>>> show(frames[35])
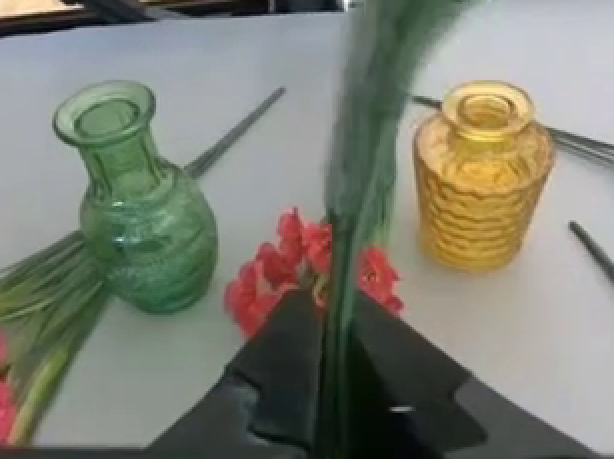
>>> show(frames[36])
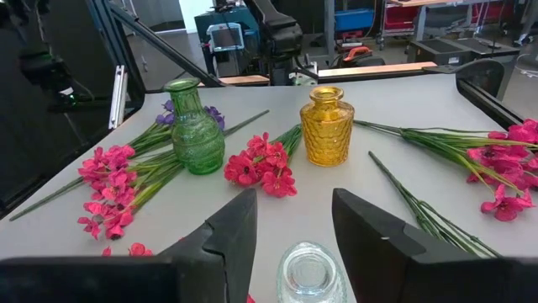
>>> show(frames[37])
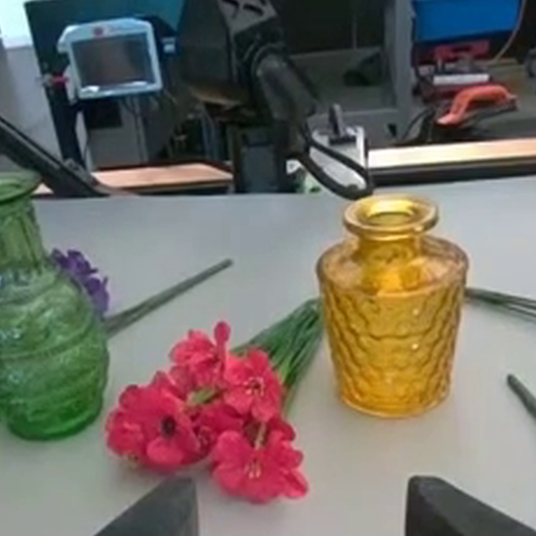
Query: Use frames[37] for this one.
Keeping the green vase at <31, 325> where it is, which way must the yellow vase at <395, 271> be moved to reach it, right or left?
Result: Left.
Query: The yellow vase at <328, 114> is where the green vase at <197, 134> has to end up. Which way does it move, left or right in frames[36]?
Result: Right.
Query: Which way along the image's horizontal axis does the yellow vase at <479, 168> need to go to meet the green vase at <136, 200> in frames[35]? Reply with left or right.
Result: Left.
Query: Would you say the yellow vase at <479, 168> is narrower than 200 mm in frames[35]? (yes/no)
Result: Yes.
